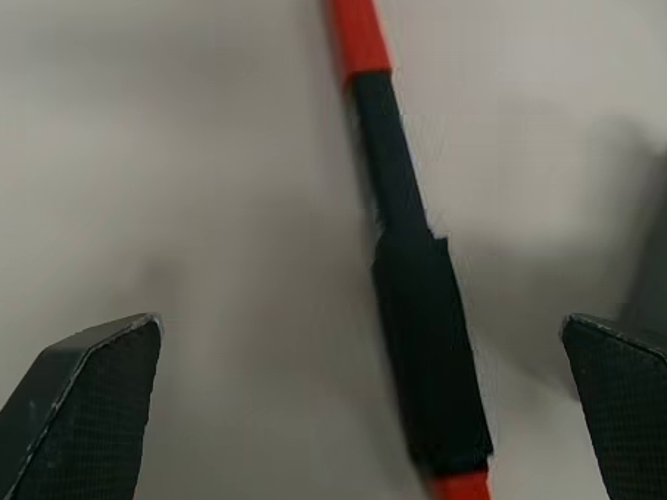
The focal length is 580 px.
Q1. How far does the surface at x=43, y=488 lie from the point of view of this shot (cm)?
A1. Approx. 5.9 cm

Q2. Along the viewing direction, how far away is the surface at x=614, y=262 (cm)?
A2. Approx. 12.9 cm

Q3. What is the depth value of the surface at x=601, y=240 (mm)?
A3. Approx. 131 mm

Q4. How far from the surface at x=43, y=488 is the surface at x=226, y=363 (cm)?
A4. Approx. 5.4 cm

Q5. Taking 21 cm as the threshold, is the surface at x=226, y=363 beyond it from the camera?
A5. No

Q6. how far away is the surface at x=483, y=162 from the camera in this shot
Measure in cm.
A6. Approx. 13.5 cm

